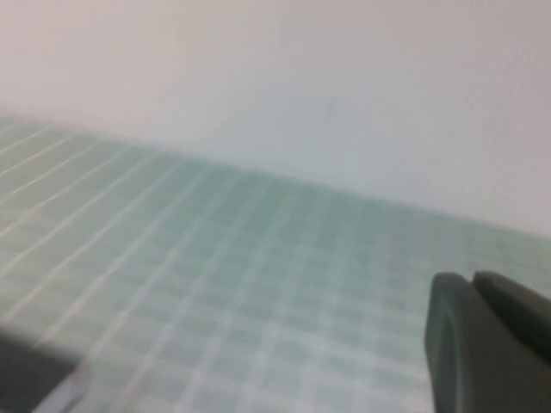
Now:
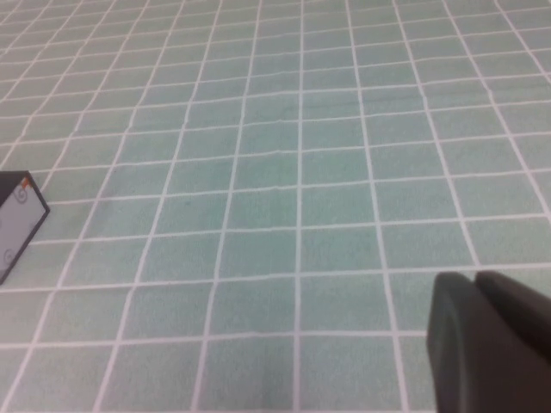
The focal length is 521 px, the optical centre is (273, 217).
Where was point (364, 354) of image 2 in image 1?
out of view
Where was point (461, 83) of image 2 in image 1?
hidden
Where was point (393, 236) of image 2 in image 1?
out of view
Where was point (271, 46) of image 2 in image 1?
[321, 274]
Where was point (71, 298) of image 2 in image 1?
out of view
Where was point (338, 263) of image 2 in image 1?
out of view
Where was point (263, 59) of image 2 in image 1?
[311, 285]
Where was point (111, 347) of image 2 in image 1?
out of view
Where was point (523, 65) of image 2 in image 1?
hidden
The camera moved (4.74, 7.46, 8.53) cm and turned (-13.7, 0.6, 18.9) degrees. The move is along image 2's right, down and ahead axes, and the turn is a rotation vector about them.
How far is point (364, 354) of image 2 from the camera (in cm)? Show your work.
In image 1: out of view, so can't triangulate
Depth ≈ 26.0 cm
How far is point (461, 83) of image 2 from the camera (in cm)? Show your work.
In image 1: hidden, so can't triangulate
Depth ≈ 43.5 cm
